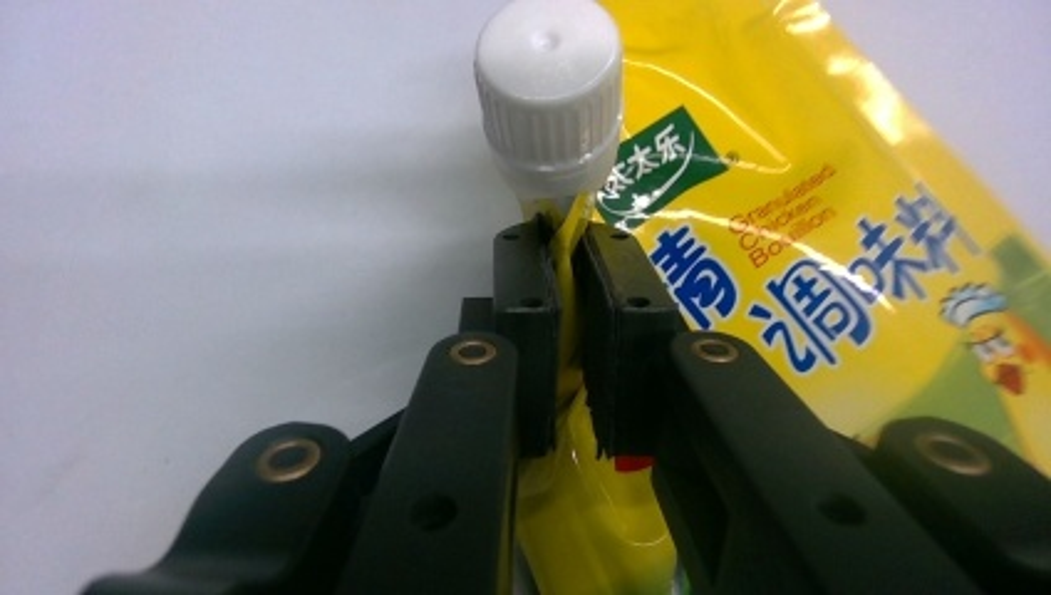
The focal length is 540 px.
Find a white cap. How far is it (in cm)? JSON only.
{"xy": [549, 75], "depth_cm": 8.0}
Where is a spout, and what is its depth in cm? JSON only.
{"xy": [563, 249], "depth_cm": 10.3}
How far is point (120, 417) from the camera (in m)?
0.096
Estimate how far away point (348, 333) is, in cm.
10.7
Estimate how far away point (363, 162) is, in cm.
12.0
